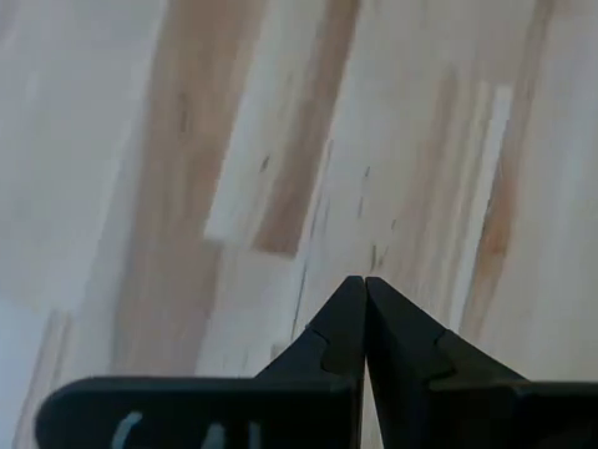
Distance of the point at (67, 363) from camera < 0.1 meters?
no
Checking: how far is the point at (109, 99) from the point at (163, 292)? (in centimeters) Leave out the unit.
9.1
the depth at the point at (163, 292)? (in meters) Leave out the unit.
0.188
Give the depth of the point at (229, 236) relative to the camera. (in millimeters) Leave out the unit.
190
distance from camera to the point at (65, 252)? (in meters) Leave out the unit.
0.188
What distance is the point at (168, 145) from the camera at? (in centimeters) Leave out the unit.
19.0
